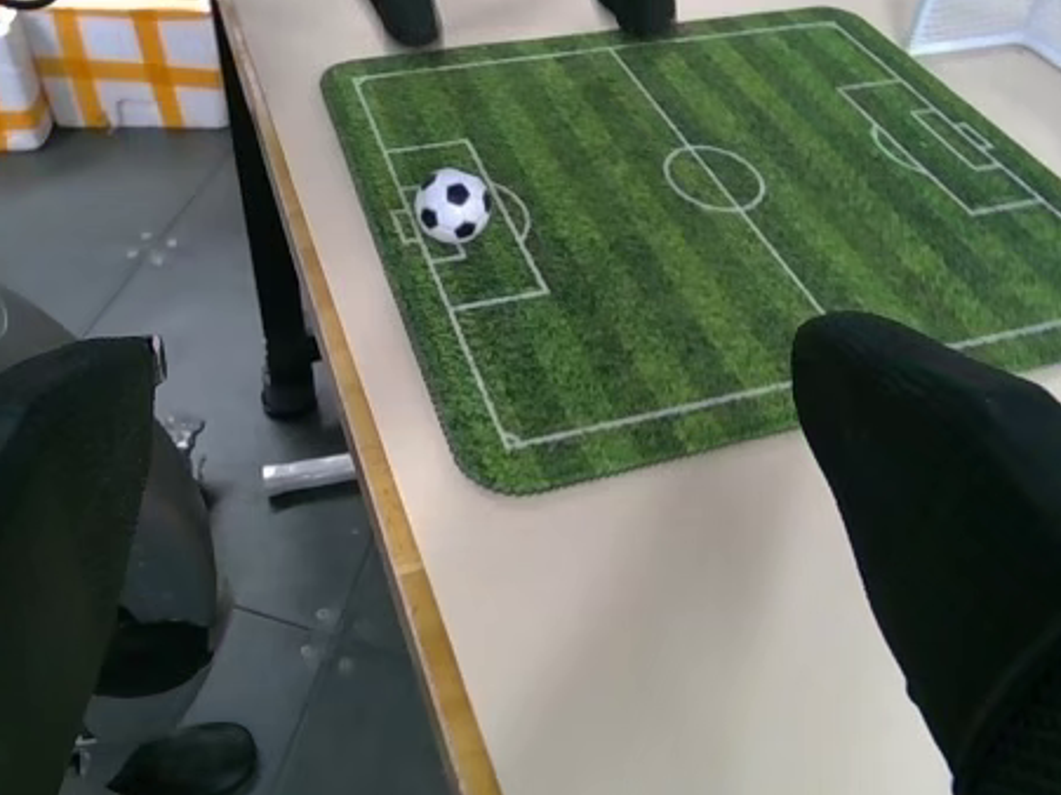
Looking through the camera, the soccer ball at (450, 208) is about 26 cm away.
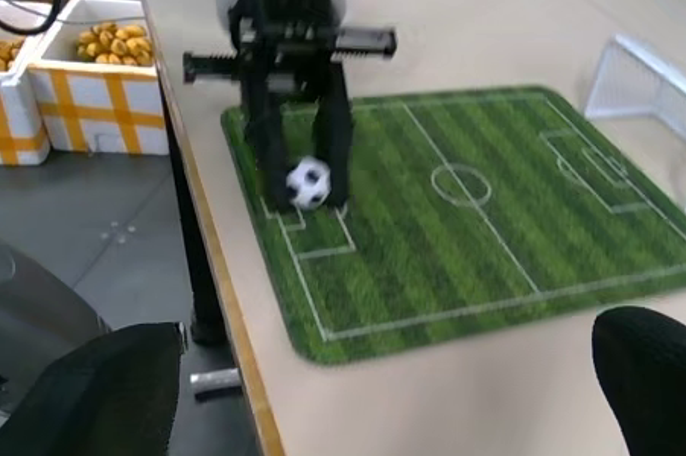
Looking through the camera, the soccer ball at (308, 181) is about 28 cm away.
